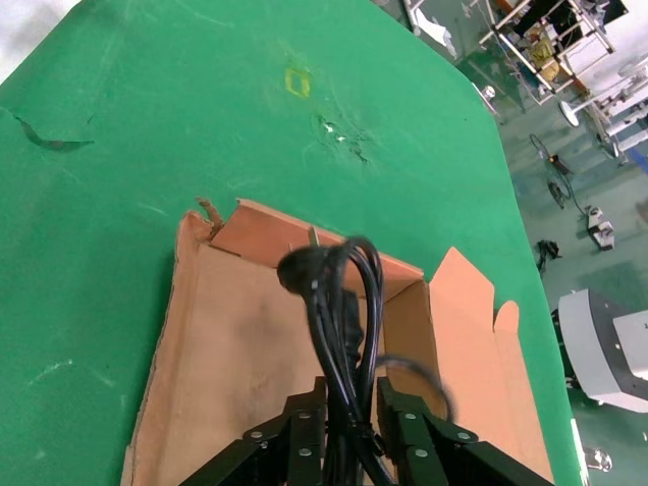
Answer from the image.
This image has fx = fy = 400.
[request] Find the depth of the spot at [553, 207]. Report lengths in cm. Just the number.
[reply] 317.8
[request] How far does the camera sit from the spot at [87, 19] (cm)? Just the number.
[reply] 28.4
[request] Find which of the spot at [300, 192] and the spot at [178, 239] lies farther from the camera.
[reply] spot at [300, 192]
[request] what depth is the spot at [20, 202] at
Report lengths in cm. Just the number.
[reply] 23.0
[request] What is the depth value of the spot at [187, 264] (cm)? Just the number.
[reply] 25.7
